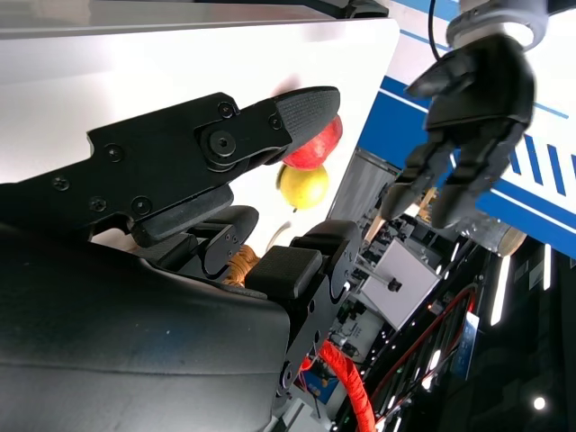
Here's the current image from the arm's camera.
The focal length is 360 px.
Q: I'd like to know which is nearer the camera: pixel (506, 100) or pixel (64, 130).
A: pixel (64, 130)
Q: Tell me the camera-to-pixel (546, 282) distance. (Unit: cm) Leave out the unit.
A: 398.4
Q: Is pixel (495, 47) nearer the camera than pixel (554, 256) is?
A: yes
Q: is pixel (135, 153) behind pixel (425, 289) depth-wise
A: no
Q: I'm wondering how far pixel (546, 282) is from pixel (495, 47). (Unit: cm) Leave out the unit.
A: 468.3
